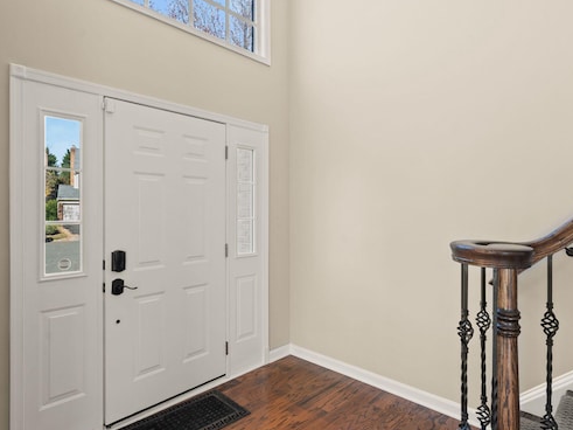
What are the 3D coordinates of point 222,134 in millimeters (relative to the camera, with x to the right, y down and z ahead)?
(-524, -659, 2998)

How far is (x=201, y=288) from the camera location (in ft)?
9.49

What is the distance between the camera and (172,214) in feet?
8.86

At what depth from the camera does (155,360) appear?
2.63 metres

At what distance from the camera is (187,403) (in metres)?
2.69

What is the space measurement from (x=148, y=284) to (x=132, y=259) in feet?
0.72

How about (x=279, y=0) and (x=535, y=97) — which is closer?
(x=535, y=97)

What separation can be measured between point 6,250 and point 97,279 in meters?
0.50

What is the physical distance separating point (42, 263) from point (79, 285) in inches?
9.8

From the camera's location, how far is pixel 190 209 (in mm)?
2806

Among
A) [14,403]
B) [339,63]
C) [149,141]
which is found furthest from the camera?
[339,63]

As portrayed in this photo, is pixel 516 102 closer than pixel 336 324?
Yes

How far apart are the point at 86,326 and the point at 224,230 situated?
1.18 m

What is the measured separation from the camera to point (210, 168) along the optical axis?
2.92 meters

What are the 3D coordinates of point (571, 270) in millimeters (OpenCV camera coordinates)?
(1637, 319, 1947)

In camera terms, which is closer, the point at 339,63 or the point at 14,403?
the point at 14,403

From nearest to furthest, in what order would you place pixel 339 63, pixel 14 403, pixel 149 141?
pixel 14 403
pixel 149 141
pixel 339 63

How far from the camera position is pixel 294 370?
10.4 feet

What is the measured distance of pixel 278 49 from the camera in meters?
3.45

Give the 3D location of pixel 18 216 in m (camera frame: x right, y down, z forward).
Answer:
(-1.47, 0.01, 2.06)

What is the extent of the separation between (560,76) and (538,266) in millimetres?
1118

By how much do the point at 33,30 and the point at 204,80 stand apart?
1103 mm

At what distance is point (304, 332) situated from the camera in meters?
3.43
